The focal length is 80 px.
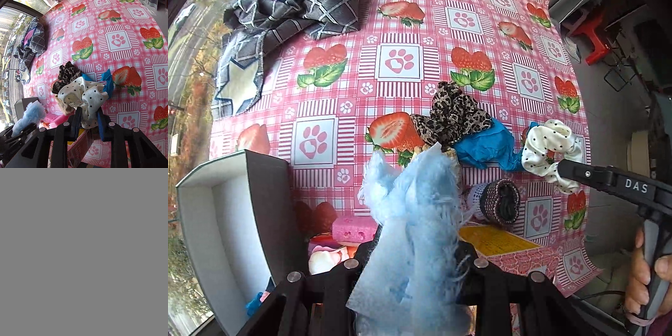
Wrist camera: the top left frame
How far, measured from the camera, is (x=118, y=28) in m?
0.183

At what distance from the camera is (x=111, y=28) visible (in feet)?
0.640

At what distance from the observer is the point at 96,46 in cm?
22.7

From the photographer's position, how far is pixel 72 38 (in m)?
0.283

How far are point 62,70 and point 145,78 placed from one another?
0.249 metres

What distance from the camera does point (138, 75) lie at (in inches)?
6.52

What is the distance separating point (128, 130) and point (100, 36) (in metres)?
0.253

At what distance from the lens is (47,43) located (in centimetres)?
35.8

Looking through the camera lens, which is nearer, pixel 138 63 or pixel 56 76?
pixel 138 63

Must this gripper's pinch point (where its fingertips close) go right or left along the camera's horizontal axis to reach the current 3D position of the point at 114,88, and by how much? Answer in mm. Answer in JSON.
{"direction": "right", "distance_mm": 72}

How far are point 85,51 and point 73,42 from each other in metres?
0.074

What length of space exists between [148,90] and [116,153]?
0.184 metres

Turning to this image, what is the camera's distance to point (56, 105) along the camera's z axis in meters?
0.318

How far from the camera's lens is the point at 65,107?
250mm

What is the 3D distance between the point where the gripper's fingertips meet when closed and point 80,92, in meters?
0.033

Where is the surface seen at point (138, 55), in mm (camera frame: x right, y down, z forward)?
(140, -78, 161)

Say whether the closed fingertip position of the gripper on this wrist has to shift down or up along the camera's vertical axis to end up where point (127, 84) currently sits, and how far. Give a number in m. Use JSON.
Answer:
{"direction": "up", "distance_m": 0.043}

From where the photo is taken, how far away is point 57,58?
1.043ft

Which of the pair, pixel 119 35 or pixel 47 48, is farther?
pixel 47 48

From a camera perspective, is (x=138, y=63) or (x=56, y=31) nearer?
(x=138, y=63)

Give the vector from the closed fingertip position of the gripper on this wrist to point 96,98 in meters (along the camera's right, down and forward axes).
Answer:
(0.007, -0.022, -0.020)

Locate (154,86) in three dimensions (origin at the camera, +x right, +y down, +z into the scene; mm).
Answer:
(177, 4, 142)

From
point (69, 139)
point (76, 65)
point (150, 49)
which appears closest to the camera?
point (69, 139)

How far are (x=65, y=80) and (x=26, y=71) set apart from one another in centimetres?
35.7

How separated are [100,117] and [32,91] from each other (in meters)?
0.479

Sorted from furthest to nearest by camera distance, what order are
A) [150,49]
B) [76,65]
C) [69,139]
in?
[76,65] > [150,49] > [69,139]

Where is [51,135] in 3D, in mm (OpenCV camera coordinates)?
(-35, 52, 65)
